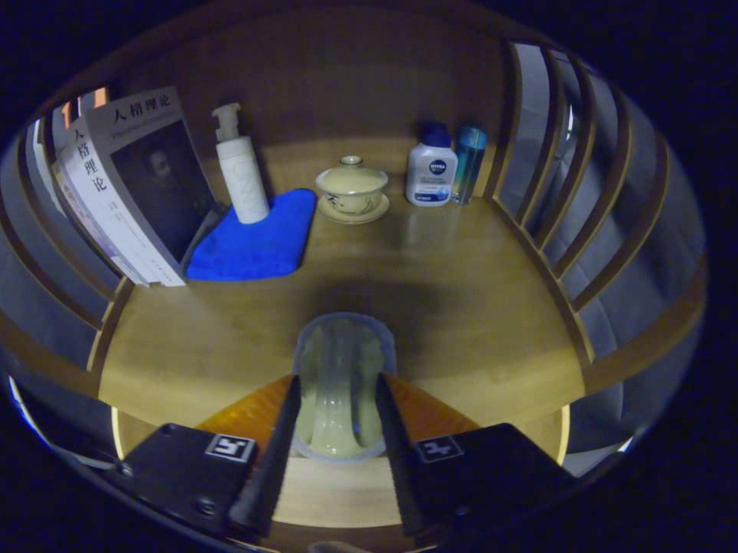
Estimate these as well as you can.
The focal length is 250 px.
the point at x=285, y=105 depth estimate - 0.208 metres
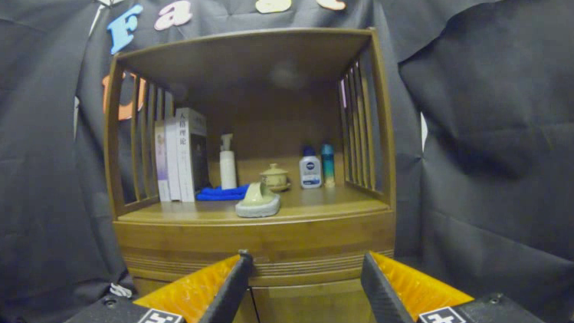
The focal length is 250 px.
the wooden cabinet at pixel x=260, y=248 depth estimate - 0.402 metres
